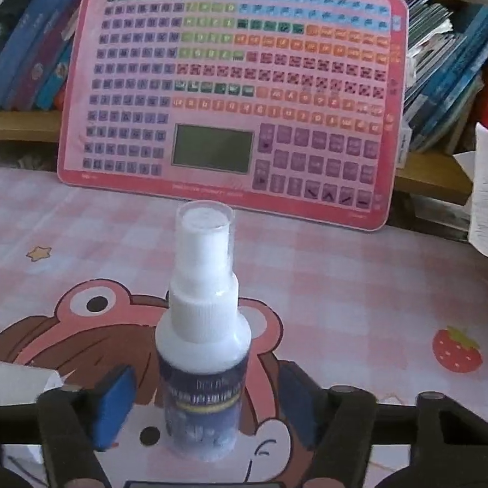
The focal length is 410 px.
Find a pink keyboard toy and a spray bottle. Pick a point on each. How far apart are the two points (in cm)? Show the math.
Pink keyboard toy: pixel (254, 93), depth ≈ 32.1 cm
Spray bottle: pixel (203, 334), depth ≈ 12.7 cm
Gap in the image plane ≈ 17.7 cm
Depth gap = 32.1 − 12.7 = 19.4 cm
Total distance = √(gap in the image plane² + depth gap²) = √(17.7² + 19.4²) = 26.3 cm
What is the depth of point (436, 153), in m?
0.364
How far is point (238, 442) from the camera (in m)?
0.181
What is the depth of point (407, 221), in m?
0.344
